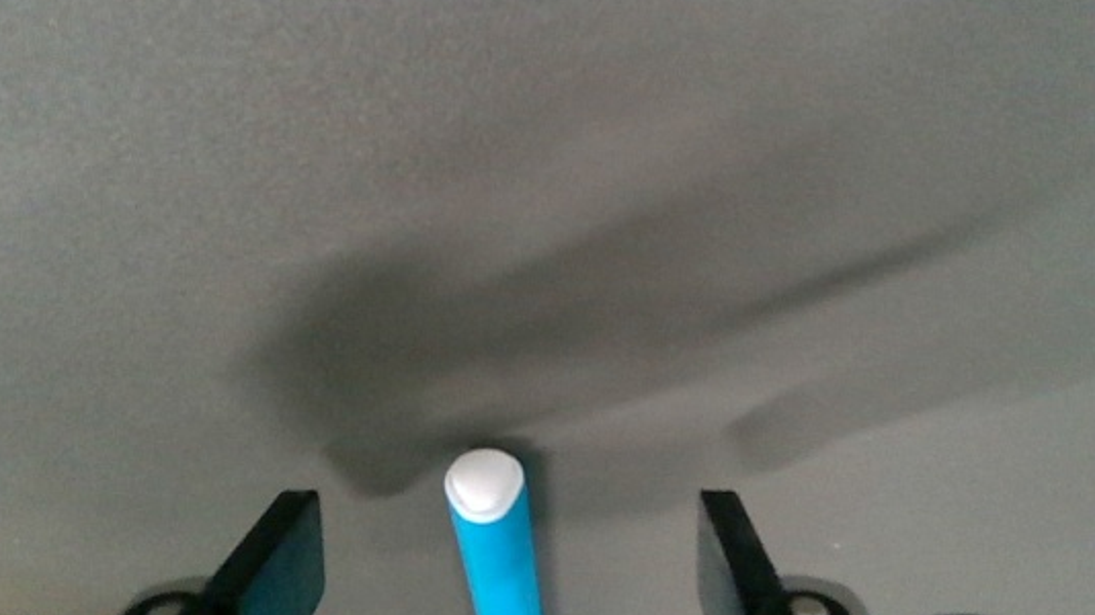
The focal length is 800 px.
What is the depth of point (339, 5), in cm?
9.4
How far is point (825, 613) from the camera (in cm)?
10.7
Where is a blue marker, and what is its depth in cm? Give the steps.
Location: (497, 605)
Endpoints: (473, 602), (539, 587)
Size in pixels = sqrt((539 - 473)^2 + (602 - 587)^2) = 68 px
True size ≈ 1.5 cm
Distance from the camera = focal length * true size / size in pixels = 800 * 1.5 / 68 = 17.6 cm
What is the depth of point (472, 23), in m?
0.10
